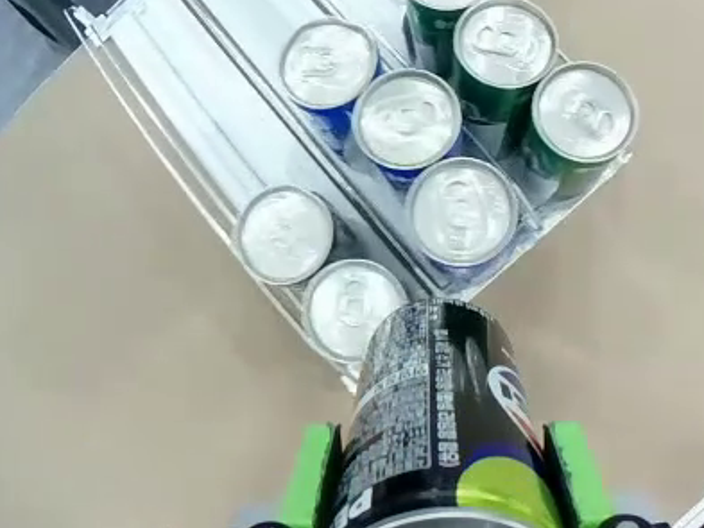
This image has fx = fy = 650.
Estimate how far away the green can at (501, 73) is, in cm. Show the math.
Physical span ~ 4.5 cm
Edge pixels: (453, 47), (533, 90)
Apparent span = sqrt((533 - 453)**2 + (90 - 47)**2) = 91 px
Depth = focal length * physical span / apparent span = 650 * 4.5 / 91 = 32.1 cm
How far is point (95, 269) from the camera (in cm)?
45.1
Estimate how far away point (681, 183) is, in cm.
44.1
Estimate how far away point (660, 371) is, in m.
0.428
